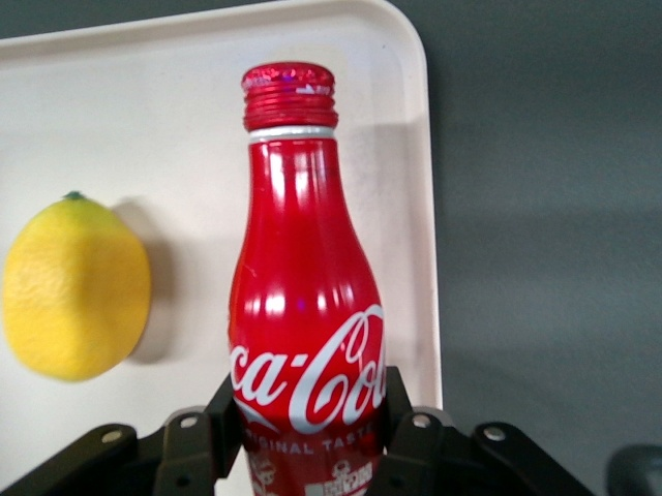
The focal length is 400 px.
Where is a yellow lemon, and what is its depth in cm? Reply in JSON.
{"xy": [74, 287], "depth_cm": 16.0}
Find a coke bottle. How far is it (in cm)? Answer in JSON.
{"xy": [303, 321], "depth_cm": 10.1}
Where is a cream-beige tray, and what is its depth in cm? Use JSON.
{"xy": [155, 124], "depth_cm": 20.2}
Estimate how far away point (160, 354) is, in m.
0.219
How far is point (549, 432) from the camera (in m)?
0.202
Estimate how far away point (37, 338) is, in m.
0.160
